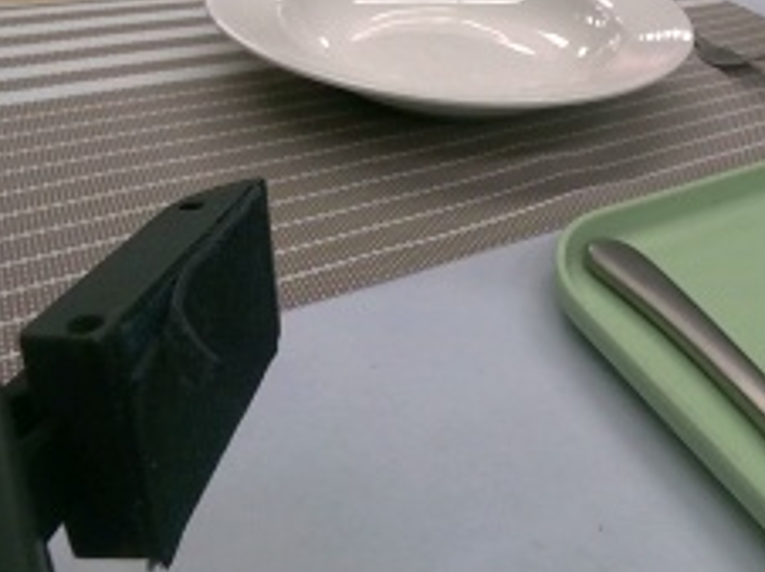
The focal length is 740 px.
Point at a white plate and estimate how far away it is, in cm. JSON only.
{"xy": [465, 25], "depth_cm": 37.3}
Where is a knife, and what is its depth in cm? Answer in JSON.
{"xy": [621, 265], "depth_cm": 22.0}
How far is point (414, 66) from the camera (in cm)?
32.8
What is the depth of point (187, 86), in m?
0.303
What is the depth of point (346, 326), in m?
0.202
